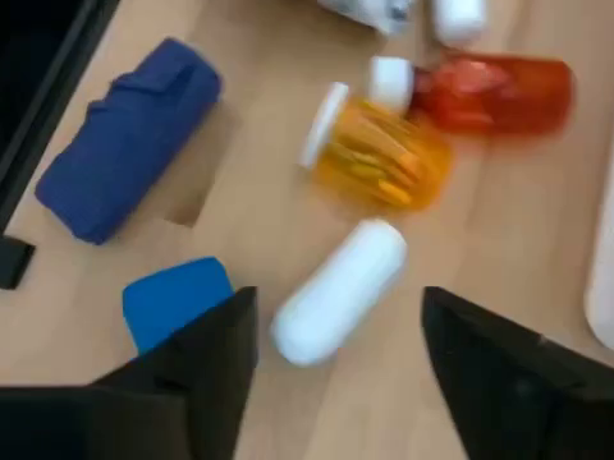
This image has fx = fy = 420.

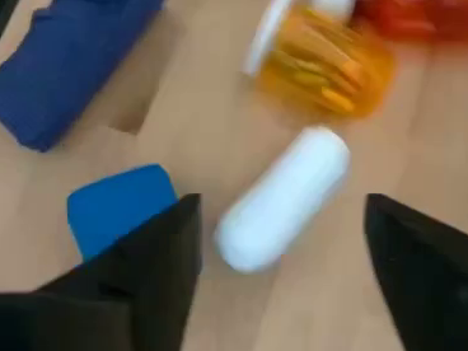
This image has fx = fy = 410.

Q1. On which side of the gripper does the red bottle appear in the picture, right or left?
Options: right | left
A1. right

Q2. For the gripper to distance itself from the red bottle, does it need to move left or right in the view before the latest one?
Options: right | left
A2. left

